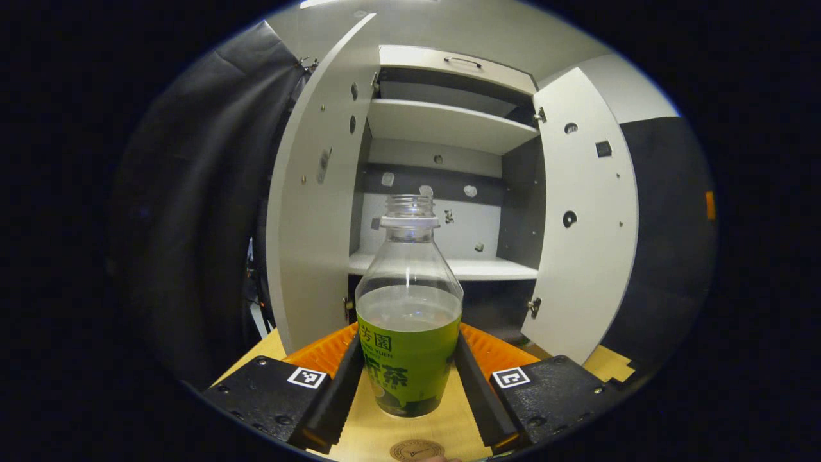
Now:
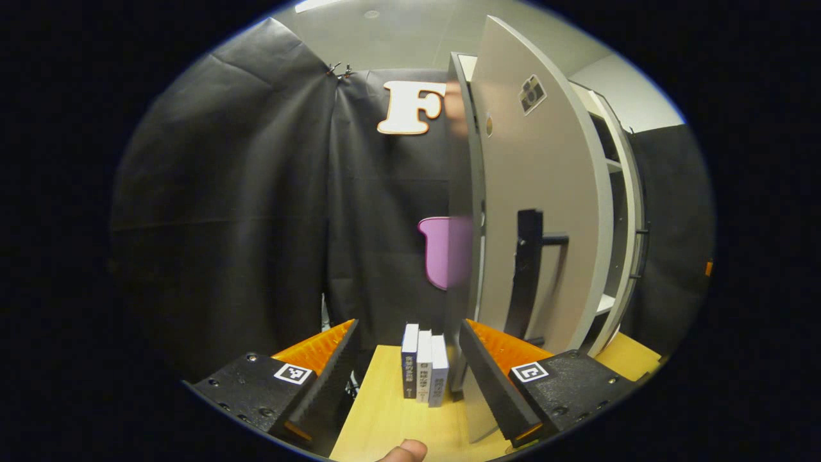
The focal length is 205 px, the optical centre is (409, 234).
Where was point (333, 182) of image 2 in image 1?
[276, 150]
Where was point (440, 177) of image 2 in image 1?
hidden
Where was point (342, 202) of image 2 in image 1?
hidden
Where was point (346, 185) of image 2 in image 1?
hidden
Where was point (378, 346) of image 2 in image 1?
hidden
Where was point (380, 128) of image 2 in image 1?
hidden
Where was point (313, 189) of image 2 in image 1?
[258, 153]
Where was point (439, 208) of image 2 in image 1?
hidden
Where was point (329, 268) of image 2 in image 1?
[260, 221]
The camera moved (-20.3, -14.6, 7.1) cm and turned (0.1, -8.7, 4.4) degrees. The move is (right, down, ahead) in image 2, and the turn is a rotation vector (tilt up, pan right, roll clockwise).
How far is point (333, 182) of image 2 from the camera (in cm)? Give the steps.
In image 1: (276, 150)
Lens distortion: too large to triangulate
Estimated depth ~ 64.5 cm
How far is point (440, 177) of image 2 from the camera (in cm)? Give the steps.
In image 1: hidden, so can't triangulate
Estimated depth ~ 67.6 cm
